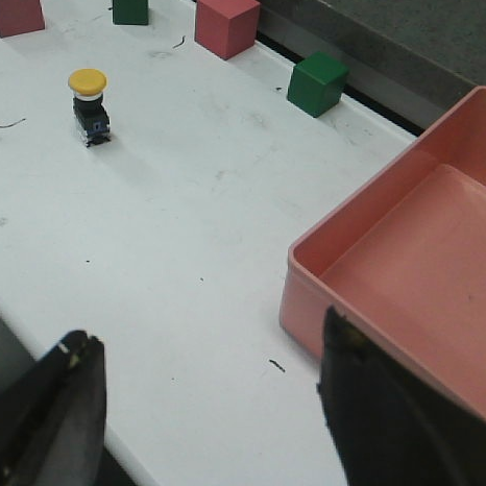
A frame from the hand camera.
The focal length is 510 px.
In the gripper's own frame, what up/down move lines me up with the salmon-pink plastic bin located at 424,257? 13.6 cm down
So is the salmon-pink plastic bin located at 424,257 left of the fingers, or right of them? Right
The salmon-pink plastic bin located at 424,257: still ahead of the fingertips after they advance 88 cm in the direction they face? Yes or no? No
